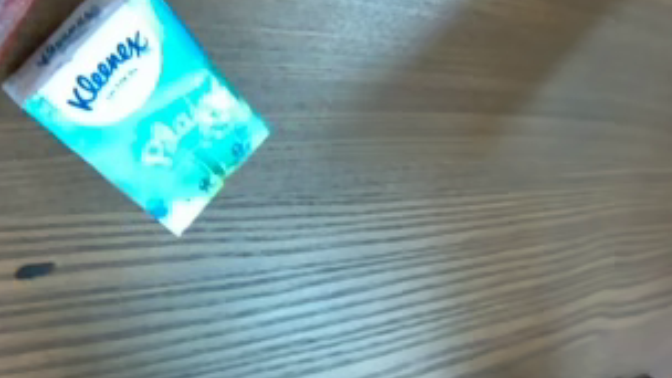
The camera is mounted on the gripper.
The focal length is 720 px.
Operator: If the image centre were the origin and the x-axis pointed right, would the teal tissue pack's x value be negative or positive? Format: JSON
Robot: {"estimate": "negative"}
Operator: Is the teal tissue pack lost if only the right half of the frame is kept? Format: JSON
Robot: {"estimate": "yes"}
